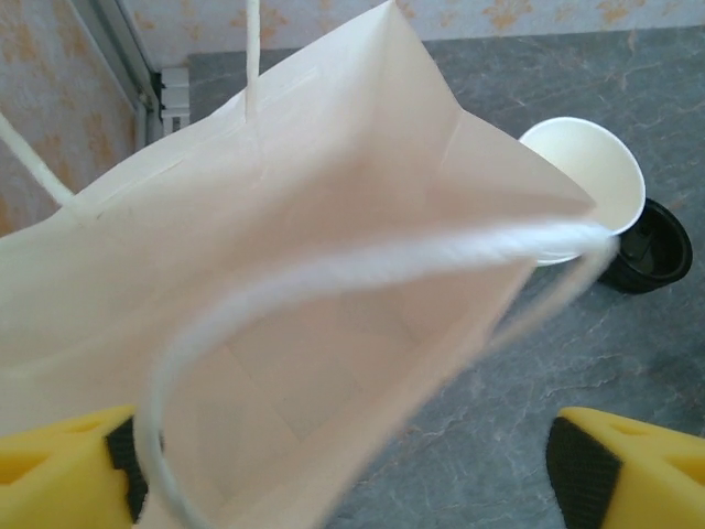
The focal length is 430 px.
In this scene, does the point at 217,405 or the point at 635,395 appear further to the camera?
the point at 635,395

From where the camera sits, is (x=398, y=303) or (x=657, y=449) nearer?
(x=657, y=449)

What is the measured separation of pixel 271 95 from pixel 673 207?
0.484m

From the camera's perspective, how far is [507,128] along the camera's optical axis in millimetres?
484

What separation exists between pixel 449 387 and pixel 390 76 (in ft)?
0.926

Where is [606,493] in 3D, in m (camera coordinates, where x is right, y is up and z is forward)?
(0.046, -0.040, 0.075)

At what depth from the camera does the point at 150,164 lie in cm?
14.2

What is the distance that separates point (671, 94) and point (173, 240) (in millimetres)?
605

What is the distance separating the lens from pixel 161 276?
205 mm

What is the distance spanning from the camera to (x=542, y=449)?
368 mm

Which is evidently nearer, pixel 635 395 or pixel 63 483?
pixel 63 483

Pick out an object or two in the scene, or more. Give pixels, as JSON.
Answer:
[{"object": "cream paper bag", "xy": [332, 220]}]

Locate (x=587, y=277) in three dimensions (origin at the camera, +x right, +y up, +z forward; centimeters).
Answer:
(23.4, -1.1, 41.9)

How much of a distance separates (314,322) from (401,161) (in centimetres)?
20.8

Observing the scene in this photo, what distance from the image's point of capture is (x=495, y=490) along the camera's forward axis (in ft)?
1.164

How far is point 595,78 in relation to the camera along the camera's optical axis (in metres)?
0.519

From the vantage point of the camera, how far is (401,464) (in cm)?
35.7

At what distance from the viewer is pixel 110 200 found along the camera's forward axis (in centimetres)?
14.0
